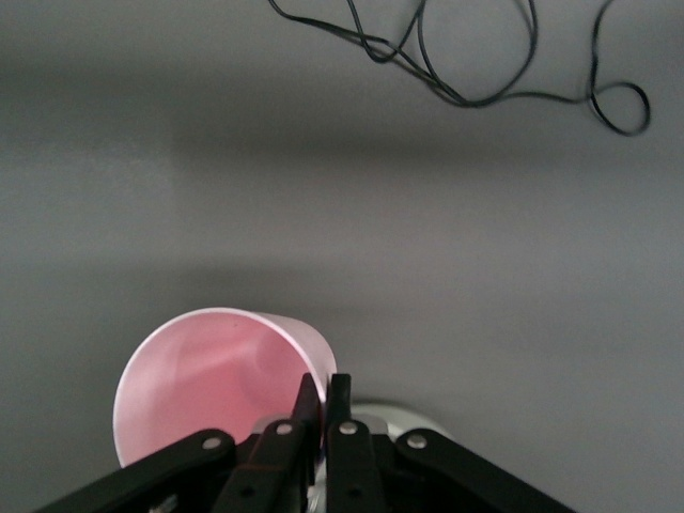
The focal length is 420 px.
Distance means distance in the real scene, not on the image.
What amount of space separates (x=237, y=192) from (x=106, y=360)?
250mm

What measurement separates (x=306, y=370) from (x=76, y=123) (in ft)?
1.30

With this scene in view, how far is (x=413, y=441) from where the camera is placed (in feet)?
0.36

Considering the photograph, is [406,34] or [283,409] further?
[406,34]

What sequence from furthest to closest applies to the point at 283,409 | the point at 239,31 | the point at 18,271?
the point at 18,271 > the point at 239,31 > the point at 283,409

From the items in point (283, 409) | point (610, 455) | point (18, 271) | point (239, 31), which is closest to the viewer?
point (283, 409)

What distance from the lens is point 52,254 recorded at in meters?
0.46

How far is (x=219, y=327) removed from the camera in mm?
184

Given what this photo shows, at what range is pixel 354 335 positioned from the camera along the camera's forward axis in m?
0.48

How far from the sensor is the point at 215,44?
427mm

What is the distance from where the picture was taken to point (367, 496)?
8.5 centimetres

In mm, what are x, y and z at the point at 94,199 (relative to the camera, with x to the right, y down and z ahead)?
(-273, -64, 448)

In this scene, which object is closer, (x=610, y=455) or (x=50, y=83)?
(x=50, y=83)

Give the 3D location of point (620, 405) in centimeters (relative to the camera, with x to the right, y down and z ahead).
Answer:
(33.6, 18.0, 50.0)

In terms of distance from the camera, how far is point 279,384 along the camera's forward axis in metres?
0.22

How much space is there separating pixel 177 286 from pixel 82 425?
0.689 ft

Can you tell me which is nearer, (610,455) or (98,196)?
(98,196)

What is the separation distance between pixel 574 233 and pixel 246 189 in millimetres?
370

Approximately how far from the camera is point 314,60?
17.00 inches

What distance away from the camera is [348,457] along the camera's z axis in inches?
4.04

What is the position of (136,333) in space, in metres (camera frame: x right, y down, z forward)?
(-0.240, 0.087, 0.472)

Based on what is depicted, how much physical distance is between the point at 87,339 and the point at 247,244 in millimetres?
218

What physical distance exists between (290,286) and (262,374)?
25.4 cm
